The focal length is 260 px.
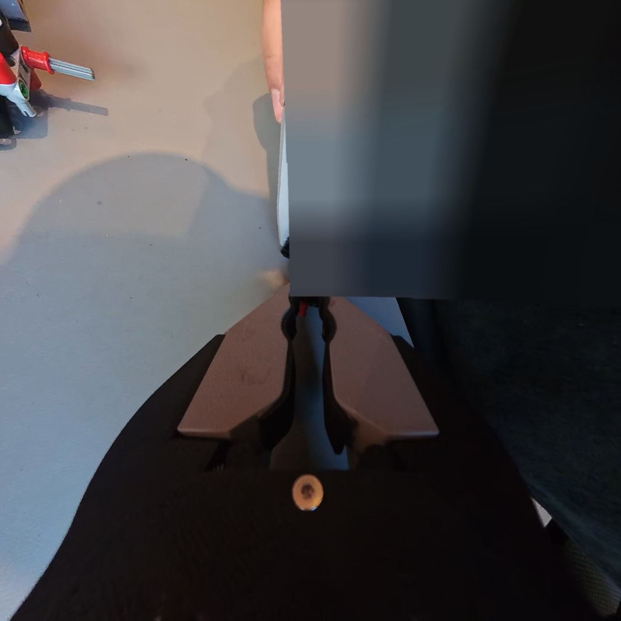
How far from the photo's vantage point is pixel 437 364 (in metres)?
0.192

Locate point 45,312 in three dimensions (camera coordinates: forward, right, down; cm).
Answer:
(11.0, -11.2, 0.1)

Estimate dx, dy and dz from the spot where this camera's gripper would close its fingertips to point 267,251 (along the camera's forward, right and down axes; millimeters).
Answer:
(1, -25, -20)

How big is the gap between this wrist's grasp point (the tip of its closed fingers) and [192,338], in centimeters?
6.9

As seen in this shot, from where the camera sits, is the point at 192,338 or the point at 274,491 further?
the point at 192,338

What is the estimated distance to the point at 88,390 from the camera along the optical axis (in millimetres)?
110

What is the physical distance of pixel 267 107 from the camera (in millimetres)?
174

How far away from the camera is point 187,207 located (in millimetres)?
141

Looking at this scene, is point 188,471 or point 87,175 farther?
point 87,175

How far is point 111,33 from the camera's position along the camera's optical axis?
0.144m

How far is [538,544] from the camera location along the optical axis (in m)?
0.047

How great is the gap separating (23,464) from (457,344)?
0.222 m

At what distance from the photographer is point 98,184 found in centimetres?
12.7

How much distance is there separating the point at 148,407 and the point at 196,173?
0.130 meters

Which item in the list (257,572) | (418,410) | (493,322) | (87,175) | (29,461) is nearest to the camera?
(257,572)

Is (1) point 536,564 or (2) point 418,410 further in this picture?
(2) point 418,410

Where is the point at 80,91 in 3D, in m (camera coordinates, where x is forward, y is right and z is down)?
(0.132, -0.117, -0.111)

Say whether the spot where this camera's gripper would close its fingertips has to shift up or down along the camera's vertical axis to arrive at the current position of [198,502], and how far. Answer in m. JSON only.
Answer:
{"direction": "down", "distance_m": 0.051}

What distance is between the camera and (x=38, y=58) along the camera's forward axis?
11.1 cm

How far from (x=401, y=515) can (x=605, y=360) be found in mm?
135

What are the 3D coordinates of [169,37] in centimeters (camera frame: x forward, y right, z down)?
(15.7, -8.5, -16.5)

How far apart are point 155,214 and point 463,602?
16.8 cm

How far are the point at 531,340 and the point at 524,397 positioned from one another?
0.108ft

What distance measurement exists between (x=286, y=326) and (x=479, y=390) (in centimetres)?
14.3

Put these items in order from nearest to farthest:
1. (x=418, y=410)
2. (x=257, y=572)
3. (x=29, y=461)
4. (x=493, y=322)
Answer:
1. (x=257, y=572)
2. (x=418, y=410)
3. (x=29, y=461)
4. (x=493, y=322)

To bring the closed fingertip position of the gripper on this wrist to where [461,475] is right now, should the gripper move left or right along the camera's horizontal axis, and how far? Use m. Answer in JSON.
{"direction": "right", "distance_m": 0.033}

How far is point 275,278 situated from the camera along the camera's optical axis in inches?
5.98
